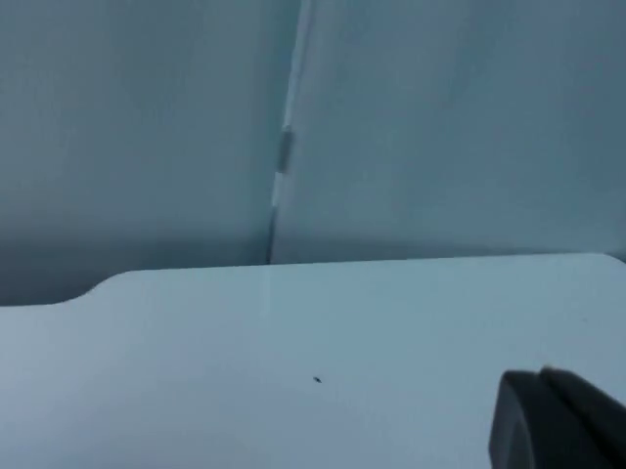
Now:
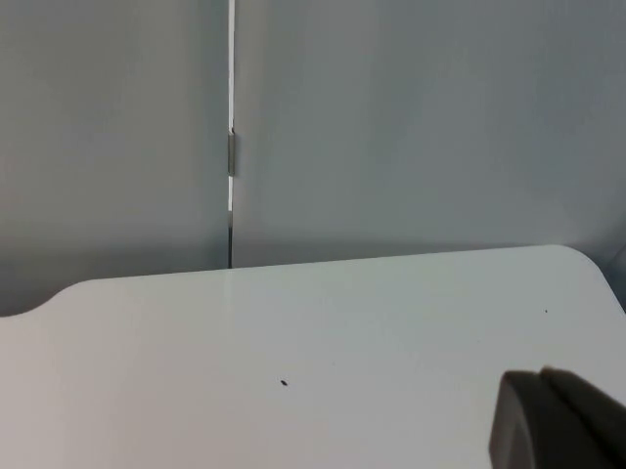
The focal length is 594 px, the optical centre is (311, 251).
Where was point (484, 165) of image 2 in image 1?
[532, 170]
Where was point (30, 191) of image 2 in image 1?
[86, 181]
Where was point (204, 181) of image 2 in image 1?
[254, 176]
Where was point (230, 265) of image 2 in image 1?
[268, 260]
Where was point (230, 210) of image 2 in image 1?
[274, 206]
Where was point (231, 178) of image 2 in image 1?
[279, 174]
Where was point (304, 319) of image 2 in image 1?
[345, 316]
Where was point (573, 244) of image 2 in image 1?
[614, 253]
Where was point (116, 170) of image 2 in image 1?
[170, 163]
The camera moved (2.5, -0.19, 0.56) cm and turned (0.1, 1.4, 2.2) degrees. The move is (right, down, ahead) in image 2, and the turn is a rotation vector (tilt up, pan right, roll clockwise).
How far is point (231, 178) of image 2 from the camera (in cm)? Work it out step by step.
Match in image 1: (279, 174)
Lens distortion: small
Without the rotation = (279, 174) rotated by (-0.1, -1.4, -2.2) degrees = (262, 176)
Parallax in x = 262 - 231 = 31 px
Pixels from centre = 262 - 311 = -49 px
Depth = (focal length * move right - pixels from centre * move ahead) / parallax = (594 * 2.5 - (-49) * 0.56) / 31 = (1485 - (-27.44)) / 31 = 1512.44 / 31 = 48.8 cm
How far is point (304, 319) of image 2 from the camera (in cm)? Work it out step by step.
Match in image 1: (345, 316)
Lens distortion: small
Without the rotation = (345, 316) rotated by (-0.1, -1.4, -2.2) degrees = (333, 316)
Parallax in x = 333 - 304 = 29 px
Pixels from centre = 333 - 311 = 22 px
Depth = (focal length * move right - pixels from centre * move ahead) / parallax = (594 * 2.5 - 22 * 0.56) / 29 = (1485 - 12.32) / 29 = 1472.68 / 29 = 50.8 cm
